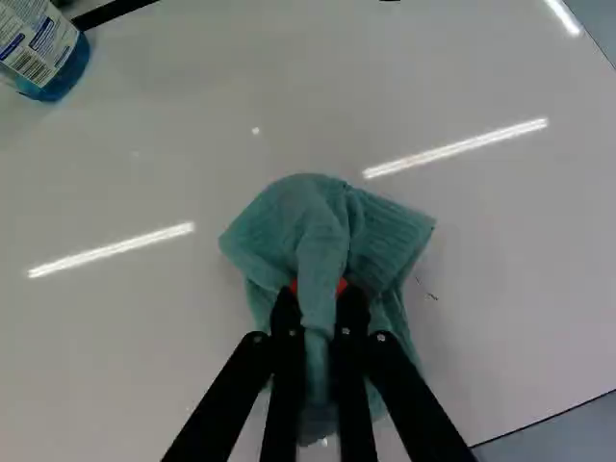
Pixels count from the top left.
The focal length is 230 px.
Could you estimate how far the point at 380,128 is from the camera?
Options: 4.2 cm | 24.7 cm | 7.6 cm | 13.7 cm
24.7 cm
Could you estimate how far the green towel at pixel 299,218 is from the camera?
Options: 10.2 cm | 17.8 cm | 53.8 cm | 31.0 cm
17.8 cm
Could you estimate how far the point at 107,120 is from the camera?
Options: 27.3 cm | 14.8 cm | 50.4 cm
27.3 cm
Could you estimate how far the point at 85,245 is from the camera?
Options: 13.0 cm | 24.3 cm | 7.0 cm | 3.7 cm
24.3 cm
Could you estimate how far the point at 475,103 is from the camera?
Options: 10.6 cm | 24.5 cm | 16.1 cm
24.5 cm
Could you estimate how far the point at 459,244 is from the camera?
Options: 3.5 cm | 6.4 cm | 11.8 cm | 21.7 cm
21.7 cm
